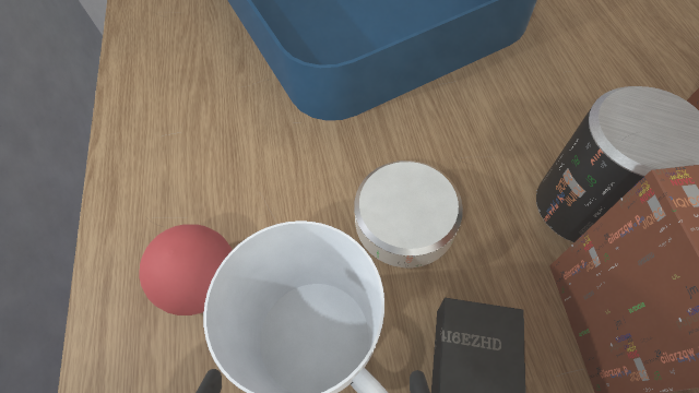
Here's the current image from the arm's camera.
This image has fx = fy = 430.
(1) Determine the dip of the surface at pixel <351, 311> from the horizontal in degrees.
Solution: 0 deg.
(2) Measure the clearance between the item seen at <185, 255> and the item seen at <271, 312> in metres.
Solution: 0.022 metres.
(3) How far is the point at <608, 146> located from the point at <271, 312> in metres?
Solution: 0.259 metres.
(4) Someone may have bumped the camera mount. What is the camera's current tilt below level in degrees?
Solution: 61 deg.
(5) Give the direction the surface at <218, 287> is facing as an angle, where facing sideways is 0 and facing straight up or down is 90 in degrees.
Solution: 3 deg.
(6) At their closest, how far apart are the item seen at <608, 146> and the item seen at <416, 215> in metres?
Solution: 0.069 metres.
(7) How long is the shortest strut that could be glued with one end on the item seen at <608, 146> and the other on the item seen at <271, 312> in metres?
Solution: 0.159 metres.
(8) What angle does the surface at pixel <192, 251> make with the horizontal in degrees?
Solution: 24 deg.
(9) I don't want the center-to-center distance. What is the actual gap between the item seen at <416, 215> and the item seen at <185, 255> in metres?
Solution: 0.097 metres.
